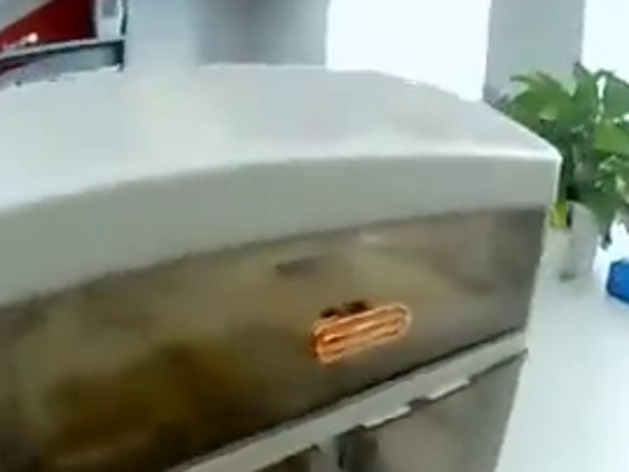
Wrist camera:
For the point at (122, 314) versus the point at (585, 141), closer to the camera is the point at (122, 314).
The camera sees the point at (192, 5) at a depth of 479.6 cm.
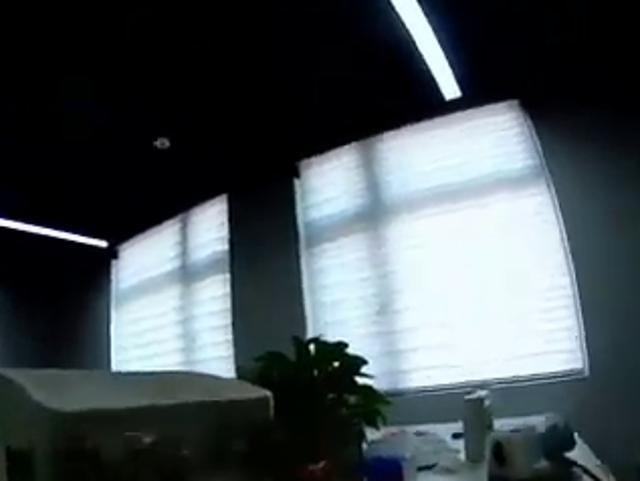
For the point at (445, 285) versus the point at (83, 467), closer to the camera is the point at (83, 467).
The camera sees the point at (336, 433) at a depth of 27.7 cm.
